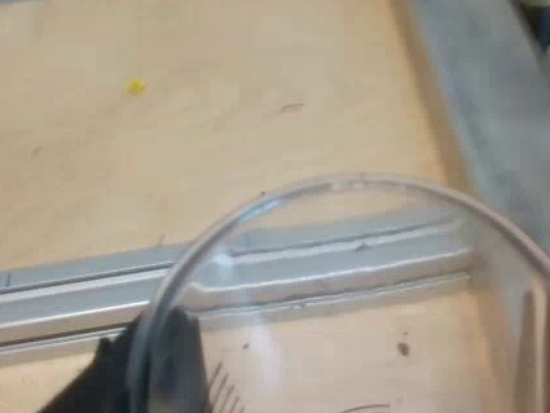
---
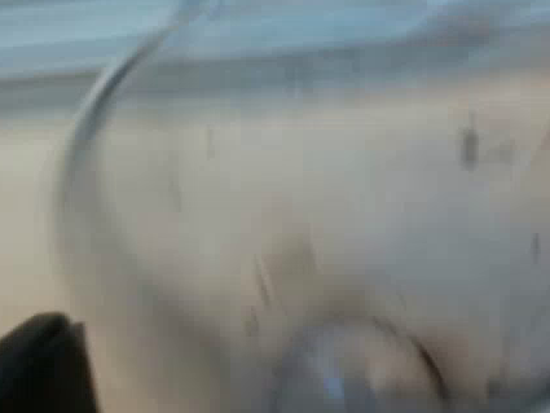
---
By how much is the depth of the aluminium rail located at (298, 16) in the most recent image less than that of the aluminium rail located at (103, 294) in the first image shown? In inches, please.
6.0 inches.

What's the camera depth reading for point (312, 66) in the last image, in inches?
8.0 inches.

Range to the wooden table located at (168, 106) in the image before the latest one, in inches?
18.4 inches.

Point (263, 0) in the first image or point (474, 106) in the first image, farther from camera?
Point (263, 0) in the first image.

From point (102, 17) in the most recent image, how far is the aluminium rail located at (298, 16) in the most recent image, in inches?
1.9 inches.

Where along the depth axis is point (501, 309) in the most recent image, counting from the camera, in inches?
7.0 inches.

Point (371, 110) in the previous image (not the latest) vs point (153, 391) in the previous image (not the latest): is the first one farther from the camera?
Yep.

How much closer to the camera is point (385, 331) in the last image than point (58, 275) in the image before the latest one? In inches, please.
7.9 inches.

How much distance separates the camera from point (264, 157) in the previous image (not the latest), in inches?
16.9 inches.

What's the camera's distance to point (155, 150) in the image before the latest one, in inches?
17.5 inches.

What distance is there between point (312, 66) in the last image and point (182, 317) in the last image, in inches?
2.8 inches.

